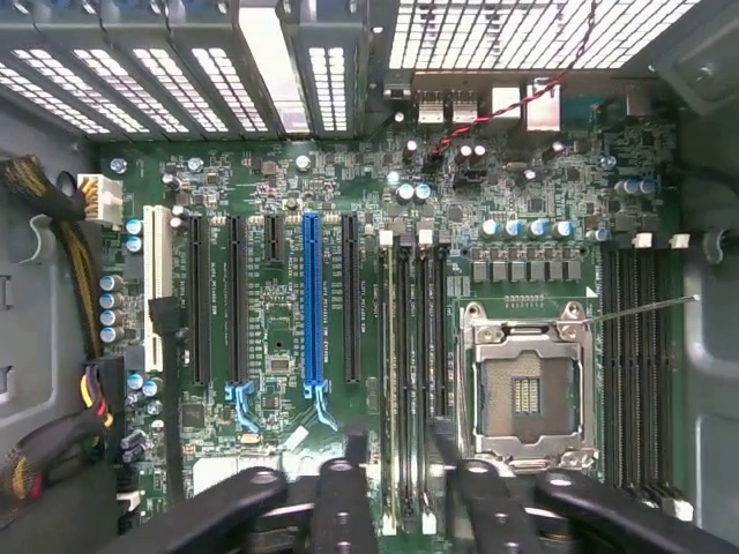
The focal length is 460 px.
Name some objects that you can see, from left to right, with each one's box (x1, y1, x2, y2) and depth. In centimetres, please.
- green motherboard: [102, 120, 681, 553]; 24.9 cm
- blue capacitor: [125, 237, 143, 253]; 23.9 cm
- blue capacitor: [125, 218, 143, 235]; 23.9 cm
- blue capacitor: [127, 373, 144, 391]; 23.8 cm
- white PCI slot: [143, 205, 173, 372]; 23.4 cm
- black PCIe slot: [187, 216, 211, 384]; 24.0 cm
- black PCIe slot: [226, 216, 248, 383]; 24.1 cm
- black RAM slot: [264, 214, 285, 264]; 24.2 cm
- blue PCIe slot: [303, 214, 324, 398]; 24.3 cm
- black PCIe slot: [342, 214, 361, 383]; 24.1 cm
- black PCIe slot: [395, 245, 415, 516]; 24.8 cm
- black PCIe slot: [416, 249, 432, 500]; 24.8 cm
- black PCIe slot: [433, 245, 449, 417]; 24.9 cm
- silver CPU socket: [464, 301, 597, 473]; 25.0 cm
- blue capacitor: [503, 219, 525, 239]; 24.5 cm
- blue capacitor: [528, 218, 548, 239]; 24.5 cm
- black PCIe slot: [602, 248, 624, 487]; 24.9 cm
- black PCIe slot: [619, 249, 644, 489]; 25.0 cm
- black PCIe slot: [655, 250, 674, 485]; 25.0 cm

